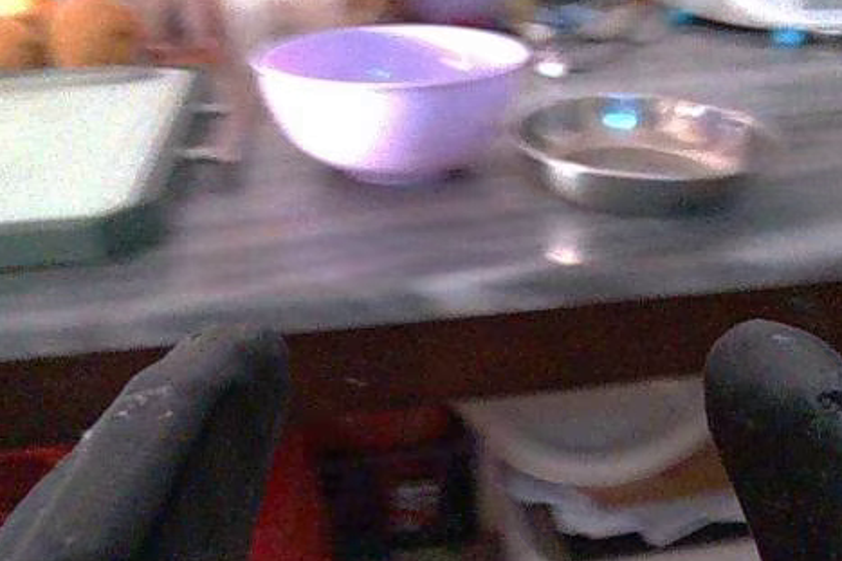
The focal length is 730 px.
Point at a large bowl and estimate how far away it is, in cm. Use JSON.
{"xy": [390, 92], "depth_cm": 31.1}
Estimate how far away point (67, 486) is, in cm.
6.1
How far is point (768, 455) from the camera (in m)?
0.08
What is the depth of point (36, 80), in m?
0.50
